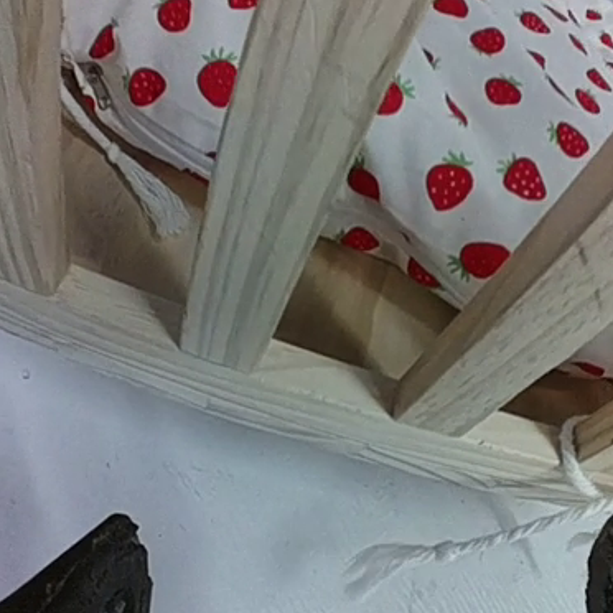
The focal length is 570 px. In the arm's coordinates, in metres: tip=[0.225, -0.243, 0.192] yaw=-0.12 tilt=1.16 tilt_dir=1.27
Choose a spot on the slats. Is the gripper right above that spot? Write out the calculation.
Slats: pixel (289, 126)
Spot straight below the gripper: (224, 606)
Error right in the picture ≈ -0.029 m (measured parallel to the ground, though from here the point appears right of the landing spot)
Error up in the picture ≈ 0.067 m
Picture right, in the arm's axes = (cos(yaw), sin(yaw)) = (cos(-0.12), sin(-0.12)) = (0.993, -0.120)
Picture up, in the arm's axes = (-sin(yaw), cos(yaw)) = (0.120, 0.993)
Move = error right * picture right + error up * picture up = -0.029 * (0.993, -0.120) + 0.067 * (0.120, 0.993) = (-0.021, 0.070) m
Goal = tip + move = (0.225, -0.243) + (-0.021, 0.070) = (0.204, -0.173) m
Length of the move = sqrt((-0.021)^2 + 0.070^2) = 0.073 m
Lined up (within 0.02 m)? 0.073 >= 0.02, so no
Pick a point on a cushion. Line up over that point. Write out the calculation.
Cushion: pixel (498, 126)
Spot straight below the gripper: (224, 606)
Error right in the picture ≈ 0.054 m
Error up in the picture ≈ 0.155 m
Picture right, in the arm's axes = (cos(yaw), sin(yaw)) = (cos(-0.12), sin(-0.12)) = (0.993, -0.120)
Picture up, in the arm's axes = (-sin(yaw), cos(yaw)) = (0.120, 0.993)
Move = error right * picture right + error up * picture up = 0.054 * (0.993, -0.120) + 0.155 * (0.120, 0.993) = (0.072, 0.147) m
Goal = tip + move = (0.225, -0.243) + (0.072, 0.147) = (0.297, -0.096) m
Length of the move = sqrt(0.072^2 + 0.147^2) = 0.164 m
Lined up to begin with (within 0.02 m)? 0.164 >= 0.02, so no
